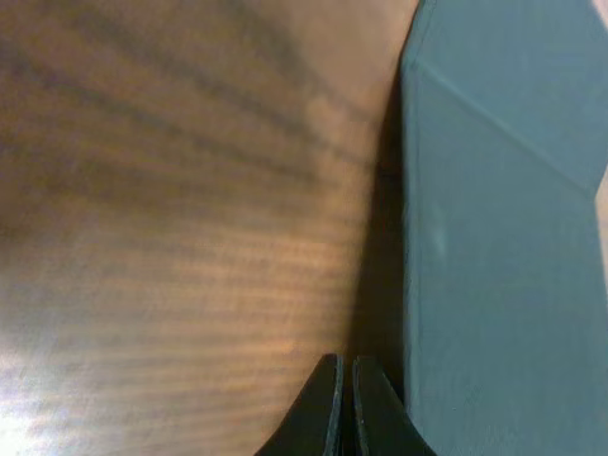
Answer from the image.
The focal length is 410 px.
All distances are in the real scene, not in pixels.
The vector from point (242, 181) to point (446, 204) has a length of 0.08m.
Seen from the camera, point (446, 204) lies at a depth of 0.16m.
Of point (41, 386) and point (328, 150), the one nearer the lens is point (41, 386).
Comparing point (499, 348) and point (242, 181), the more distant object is point (499, 348).
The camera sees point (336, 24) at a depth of 0.12m.
